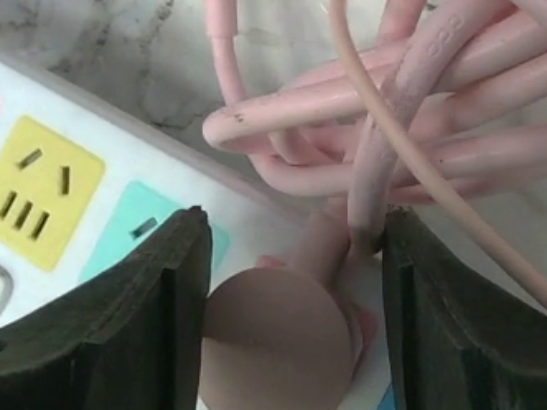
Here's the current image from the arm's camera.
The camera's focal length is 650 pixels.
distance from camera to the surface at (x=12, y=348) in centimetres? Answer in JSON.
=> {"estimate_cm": 7.9}
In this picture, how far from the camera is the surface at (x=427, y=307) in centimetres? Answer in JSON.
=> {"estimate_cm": 8.9}
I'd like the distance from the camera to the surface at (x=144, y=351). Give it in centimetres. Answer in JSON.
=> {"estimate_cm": 9.0}
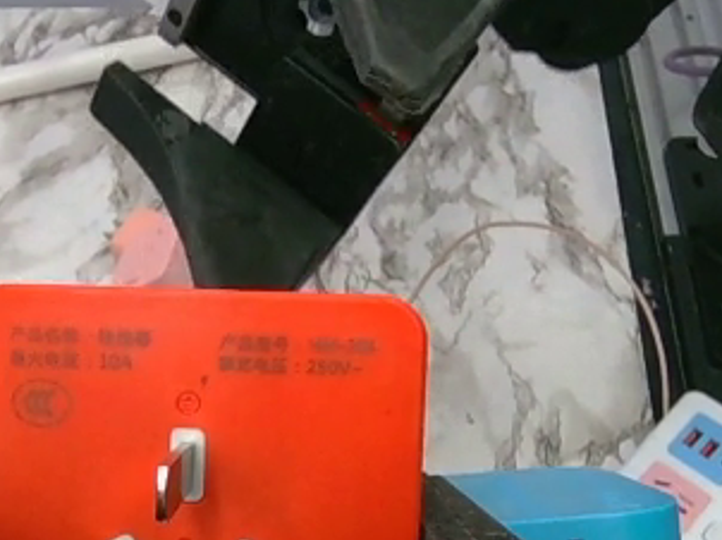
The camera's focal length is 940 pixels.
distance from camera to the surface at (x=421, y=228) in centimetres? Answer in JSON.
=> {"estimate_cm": 67.0}
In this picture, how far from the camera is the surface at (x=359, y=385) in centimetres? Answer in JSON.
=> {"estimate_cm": 11.7}
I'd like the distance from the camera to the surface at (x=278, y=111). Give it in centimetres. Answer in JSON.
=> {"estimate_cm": 31.7}
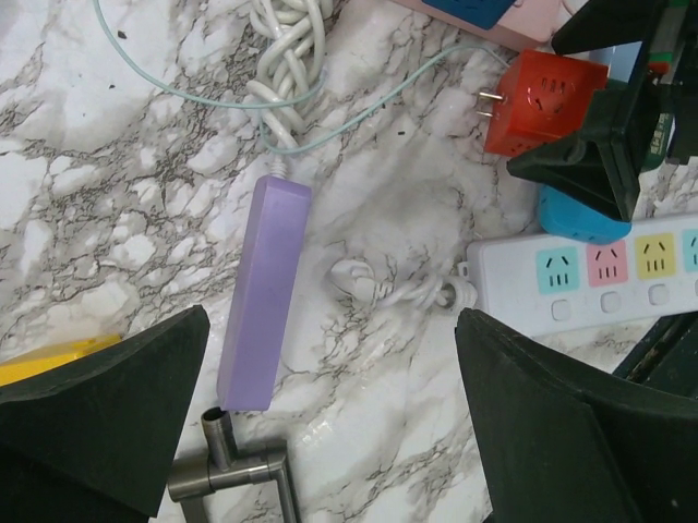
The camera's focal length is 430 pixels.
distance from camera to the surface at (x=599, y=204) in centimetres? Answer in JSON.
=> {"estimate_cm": 25.1}
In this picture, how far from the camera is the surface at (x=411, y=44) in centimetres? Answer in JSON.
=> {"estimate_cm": 33.4}
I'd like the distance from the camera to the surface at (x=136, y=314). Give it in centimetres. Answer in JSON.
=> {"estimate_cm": 31.9}
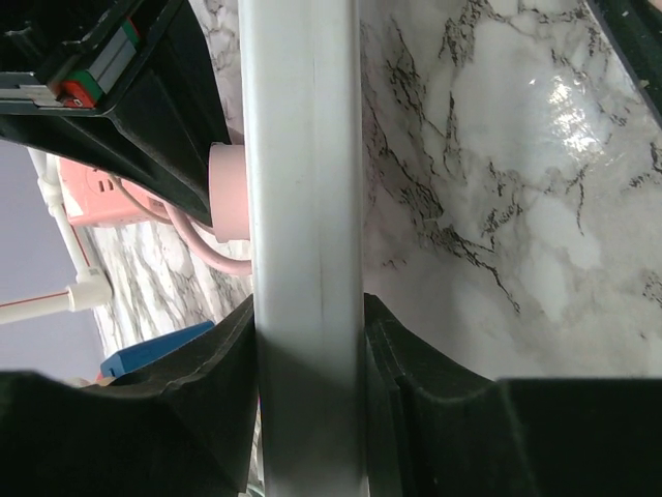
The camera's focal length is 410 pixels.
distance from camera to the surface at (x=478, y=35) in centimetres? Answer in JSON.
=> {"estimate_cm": 14.0}
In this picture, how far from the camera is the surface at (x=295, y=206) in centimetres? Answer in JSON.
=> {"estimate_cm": 10.1}
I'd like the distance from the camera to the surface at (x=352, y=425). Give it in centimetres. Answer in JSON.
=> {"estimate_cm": 10.9}
